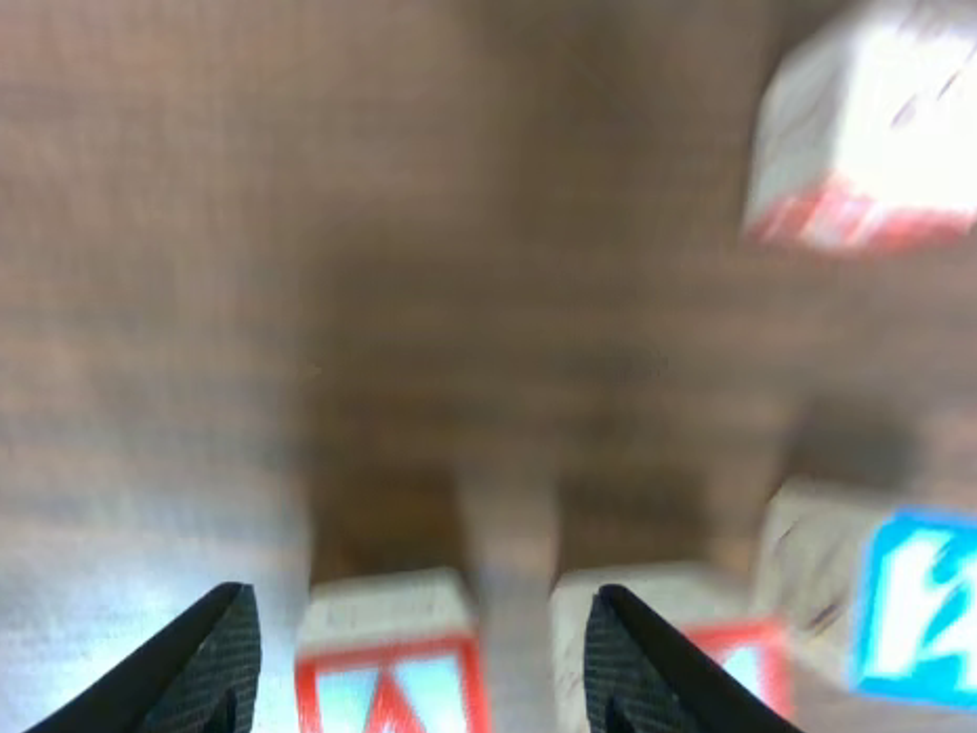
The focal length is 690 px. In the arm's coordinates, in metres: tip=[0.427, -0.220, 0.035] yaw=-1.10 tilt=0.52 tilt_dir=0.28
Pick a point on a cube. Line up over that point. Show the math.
Cube: pixel (904, 589)
Where the gripper would land: (390, 558)
Offset right in the picture ~ 0.084 m
Offset up in the picture ~ 0.000 m
Picture right, in the arm's axes = (cos(yaw), sin(yaw)) = (cos(-1.10), sin(-1.10)) = (0.454, -0.891)
Picture up, in the arm's axes = (-sin(yaw), cos(yaw)) = (0.891, 0.454)
Move = offset right * picture right + offset up * picture up = 0.084 * (0.454, -0.891) + 0.000 * (0.891, 0.454) = (0.038, -0.075) m
Goal = tip + move = (0.427, -0.220) + (0.038, -0.075) = (0.465, -0.295) m
Length of the move = sqrt(0.038**2 + (-0.075)**2) = 0.084 m
Lined up already (within 0.02 m)? 0.084 >= 0.02, so no
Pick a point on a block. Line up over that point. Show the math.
Block: pixel (391, 692)
Where the gripper would land: (390, 558)
Offset right in the picture ~ -0.002 m
Offset up in the picture ~ -0.015 m
Picture right, in the arm's axes = (cos(yaw), sin(yaw)) = (cos(-1.10), sin(-1.10)) = (0.454, -0.891)
Picture up, in the arm's axes = (-sin(yaw), cos(yaw)) = (0.891, 0.454)
Move = offset right * picture right + offset up * picture up = -0.002 * (0.454, -0.891) + (-0.015) * (0.891, 0.454) = (-0.014, -0.005) m
Goal = tip + move = (0.427, -0.220) + (-0.014, -0.005) = (0.413, -0.225) m
Length of the move = sqrt((-0.014)**2 + (-0.005)**2) = 0.015 m
Lined up already (within 0.02 m)? 0.015 < 0.02, so yes
